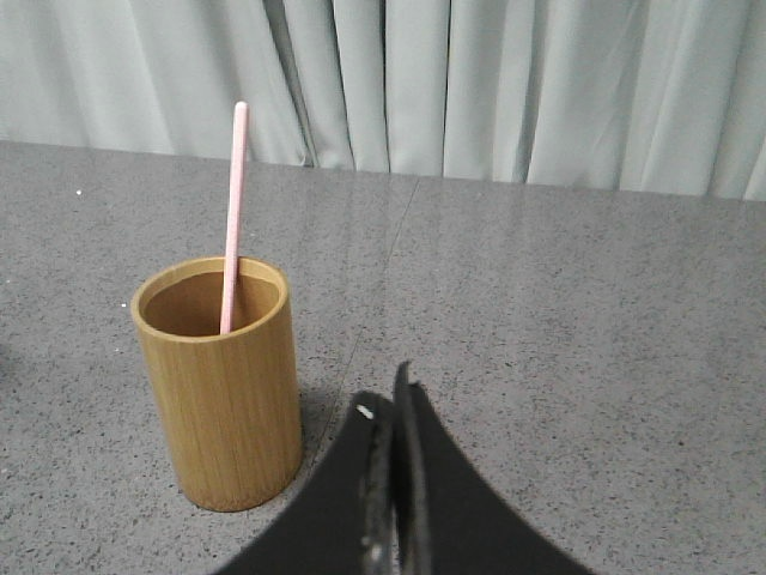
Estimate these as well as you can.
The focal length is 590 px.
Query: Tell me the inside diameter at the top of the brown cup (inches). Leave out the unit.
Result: 3.0
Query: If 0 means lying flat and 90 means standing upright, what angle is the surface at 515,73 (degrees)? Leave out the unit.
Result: 88
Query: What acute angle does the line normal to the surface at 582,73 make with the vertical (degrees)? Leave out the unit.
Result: 89
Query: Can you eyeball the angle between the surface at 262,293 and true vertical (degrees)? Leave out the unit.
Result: 8
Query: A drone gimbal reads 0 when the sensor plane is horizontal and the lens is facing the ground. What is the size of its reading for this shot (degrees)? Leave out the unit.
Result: 56
